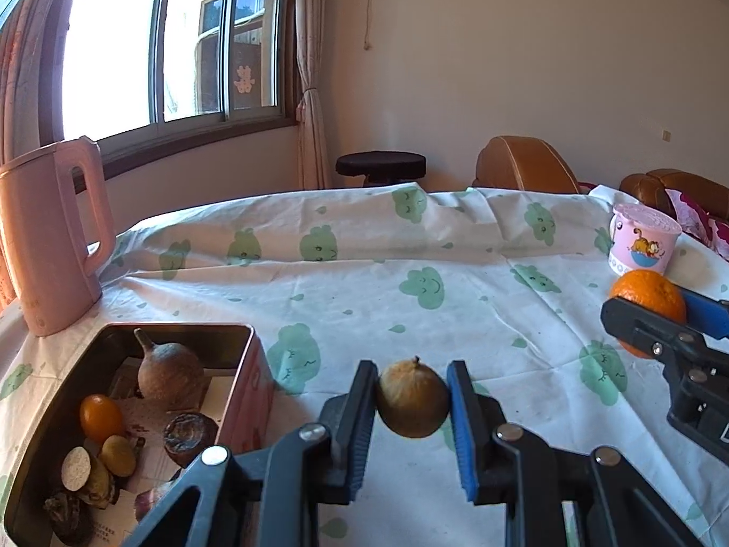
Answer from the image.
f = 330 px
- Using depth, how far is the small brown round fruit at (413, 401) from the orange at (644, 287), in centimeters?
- 11.6 cm
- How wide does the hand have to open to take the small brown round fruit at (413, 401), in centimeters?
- 2.7 cm
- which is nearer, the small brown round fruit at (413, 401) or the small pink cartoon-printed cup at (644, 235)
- the small brown round fruit
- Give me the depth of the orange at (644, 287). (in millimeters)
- 124 mm
